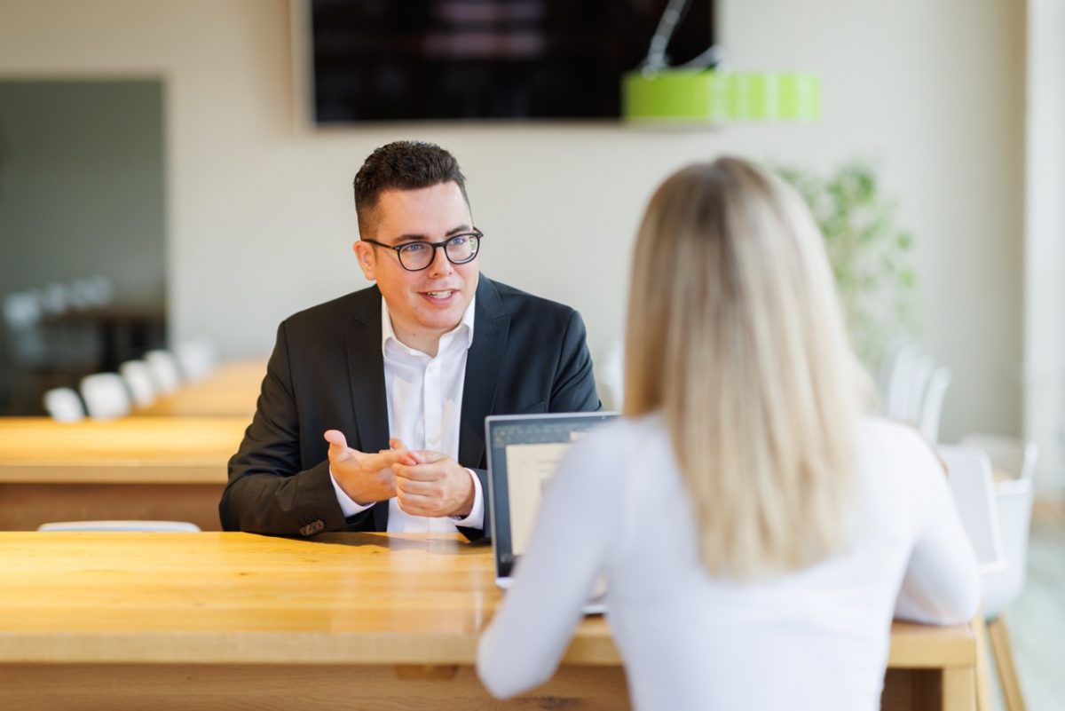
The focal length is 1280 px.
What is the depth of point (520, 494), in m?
2.016
